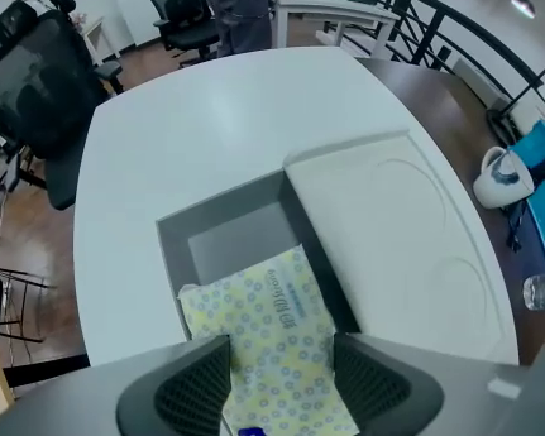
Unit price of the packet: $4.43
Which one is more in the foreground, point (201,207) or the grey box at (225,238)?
Going with point (201,207).
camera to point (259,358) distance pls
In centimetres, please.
About 8.8 cm.
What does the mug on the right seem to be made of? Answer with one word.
Ceramic
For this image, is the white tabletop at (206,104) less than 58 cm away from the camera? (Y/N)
Y.
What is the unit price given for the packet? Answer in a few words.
$4.43
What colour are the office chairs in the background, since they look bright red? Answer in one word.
Black
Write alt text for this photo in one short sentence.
A gripper holds a patterned yellow packet over an open box on a white table.
